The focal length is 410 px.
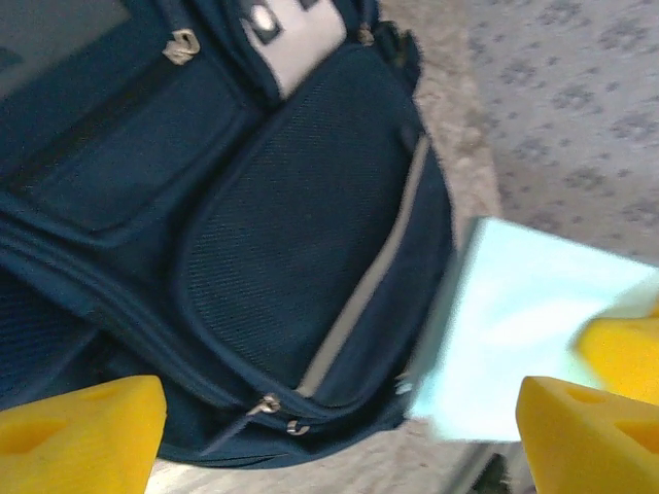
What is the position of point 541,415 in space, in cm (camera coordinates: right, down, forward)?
(4.3, 3.5, 8.3)

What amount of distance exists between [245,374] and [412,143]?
21.7 centimetres

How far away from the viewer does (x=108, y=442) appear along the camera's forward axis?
7.3 centimetres

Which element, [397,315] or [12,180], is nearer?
[12,180]

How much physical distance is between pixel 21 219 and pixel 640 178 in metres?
0.663

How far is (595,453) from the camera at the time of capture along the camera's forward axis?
6.6cm

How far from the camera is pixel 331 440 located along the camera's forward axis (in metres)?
0.252

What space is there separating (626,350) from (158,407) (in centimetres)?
14.8

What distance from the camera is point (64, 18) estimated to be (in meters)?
0.161

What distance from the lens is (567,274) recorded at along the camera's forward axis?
136 mm

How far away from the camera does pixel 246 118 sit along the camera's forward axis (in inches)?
8.36

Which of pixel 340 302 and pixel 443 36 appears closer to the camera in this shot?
pixel 340 302

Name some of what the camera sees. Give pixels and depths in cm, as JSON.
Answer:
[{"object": "book", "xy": [525, 340], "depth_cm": 13.8}]

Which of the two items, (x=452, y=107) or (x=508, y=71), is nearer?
(x=452, y=107)

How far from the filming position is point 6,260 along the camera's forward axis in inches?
5.82

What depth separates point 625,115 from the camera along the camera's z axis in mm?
531

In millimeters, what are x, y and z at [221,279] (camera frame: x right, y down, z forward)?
(-53, 15, 191)

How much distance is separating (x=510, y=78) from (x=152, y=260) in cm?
61.3
